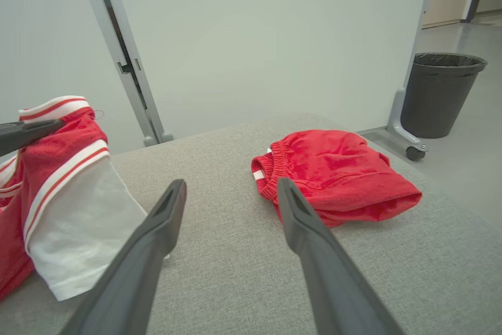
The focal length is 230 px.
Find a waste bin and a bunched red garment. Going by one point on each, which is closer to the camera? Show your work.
Waste bin: pixel (442, 93), depth ≈ 88.9 cm
Bunched red garment: pixel (335, 177), depth ≈ 26.1 cm
Compare the depths: 26.1 < 88.9
Closer: bunched red garment
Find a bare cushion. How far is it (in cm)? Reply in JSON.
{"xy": [223, 279], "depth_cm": 23.8}
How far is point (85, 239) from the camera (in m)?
0.222
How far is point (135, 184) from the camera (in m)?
0.386
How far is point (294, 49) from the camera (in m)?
0.797
